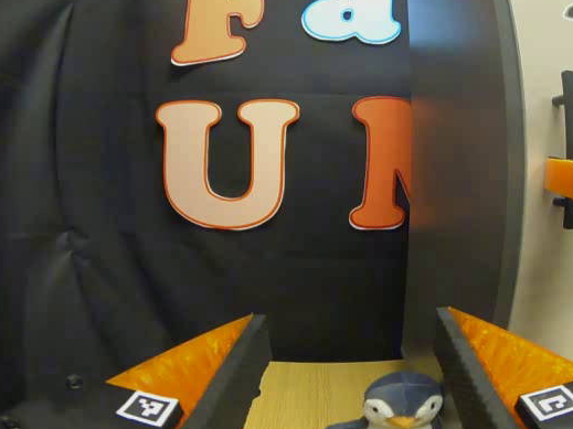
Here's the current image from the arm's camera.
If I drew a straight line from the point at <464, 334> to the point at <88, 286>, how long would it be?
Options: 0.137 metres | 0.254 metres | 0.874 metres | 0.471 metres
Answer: 0.874 metres
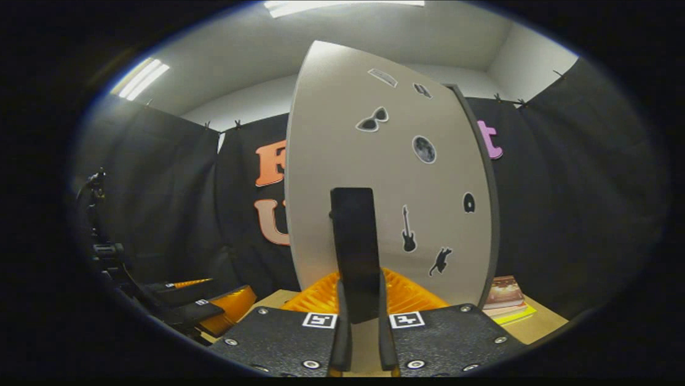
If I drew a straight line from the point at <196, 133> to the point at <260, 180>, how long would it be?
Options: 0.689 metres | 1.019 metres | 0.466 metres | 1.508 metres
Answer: 0.689 metres
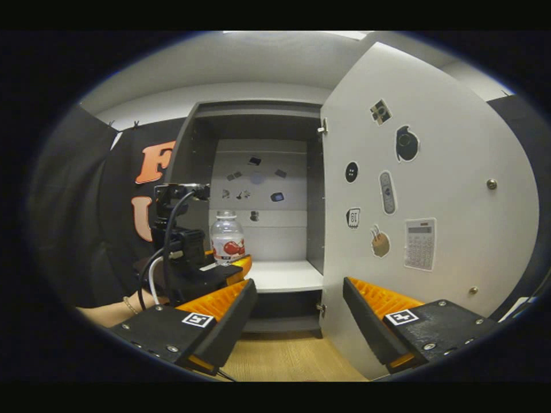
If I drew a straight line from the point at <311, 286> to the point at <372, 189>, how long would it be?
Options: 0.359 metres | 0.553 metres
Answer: 0.359 metres
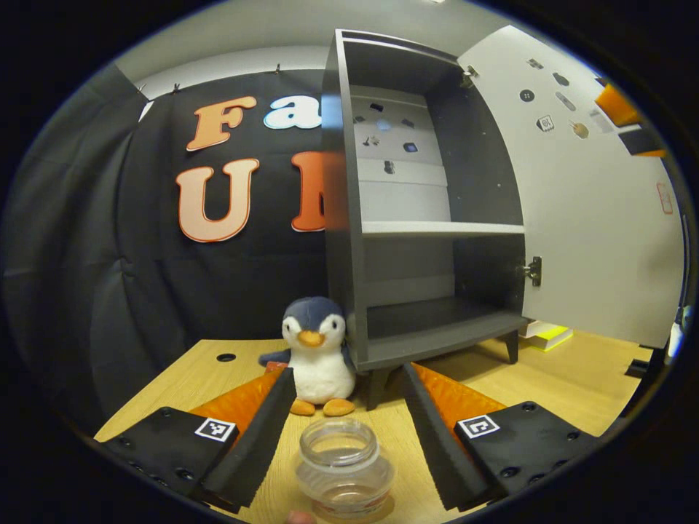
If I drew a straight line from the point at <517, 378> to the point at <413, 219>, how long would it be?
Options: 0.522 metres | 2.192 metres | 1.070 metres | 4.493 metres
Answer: 0.522 metres
